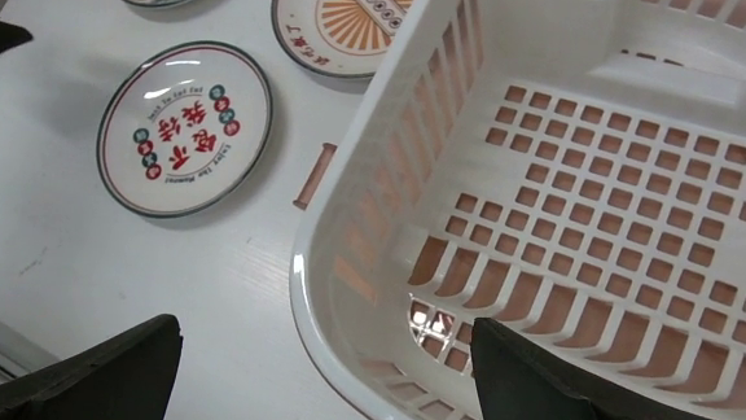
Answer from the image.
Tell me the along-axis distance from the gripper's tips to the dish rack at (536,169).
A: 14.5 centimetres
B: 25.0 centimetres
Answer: B
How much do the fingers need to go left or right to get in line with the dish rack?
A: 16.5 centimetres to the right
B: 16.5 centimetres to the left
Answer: A
